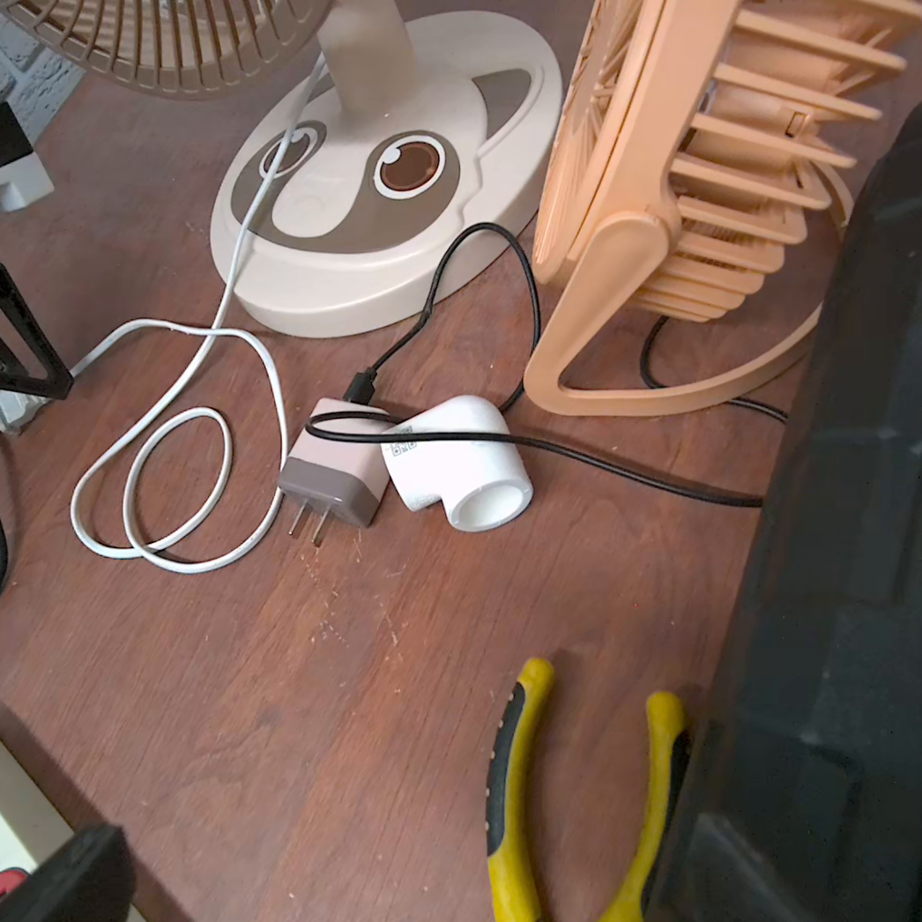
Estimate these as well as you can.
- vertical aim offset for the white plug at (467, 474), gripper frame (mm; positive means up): 5
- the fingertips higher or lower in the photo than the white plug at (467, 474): lower
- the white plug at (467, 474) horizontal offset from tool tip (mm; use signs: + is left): -18
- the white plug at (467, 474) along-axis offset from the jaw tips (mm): 136
